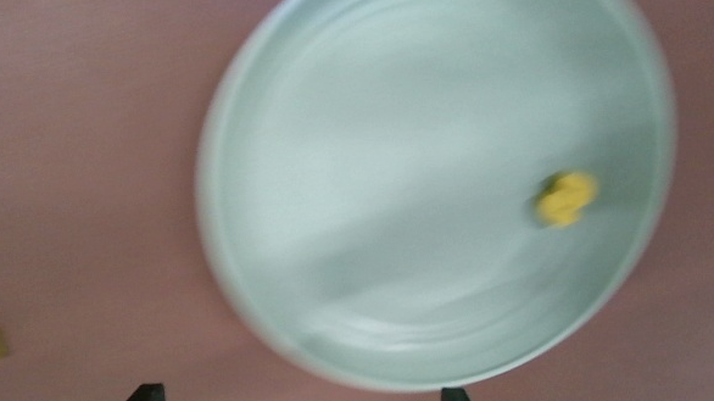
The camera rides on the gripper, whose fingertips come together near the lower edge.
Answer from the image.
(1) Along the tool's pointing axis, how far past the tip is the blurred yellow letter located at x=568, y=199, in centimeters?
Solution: Approximately 6.4 centimeters.
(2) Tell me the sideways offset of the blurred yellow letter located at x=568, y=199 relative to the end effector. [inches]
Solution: 4.7 inches right.
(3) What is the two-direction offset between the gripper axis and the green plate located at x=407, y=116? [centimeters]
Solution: 4.2 centimeters right; 10.2 centimeters up.
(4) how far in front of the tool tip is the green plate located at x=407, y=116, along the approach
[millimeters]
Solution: Approximately 55 millimeters.
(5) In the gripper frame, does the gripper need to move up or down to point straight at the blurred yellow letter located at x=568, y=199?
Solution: Up.
